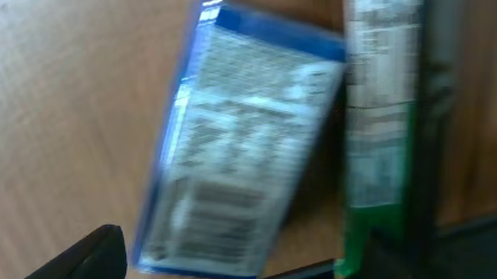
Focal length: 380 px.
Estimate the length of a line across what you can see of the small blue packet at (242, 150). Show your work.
True span ~ 3.8 cm
Edges: (164, 129), (304, 167)
Apparent span = sqrt((304 - 164)**2 + (167 - 129)**2) = 145 px
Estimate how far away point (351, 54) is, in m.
0.10
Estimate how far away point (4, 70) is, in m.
0.10
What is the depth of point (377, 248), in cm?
8.4
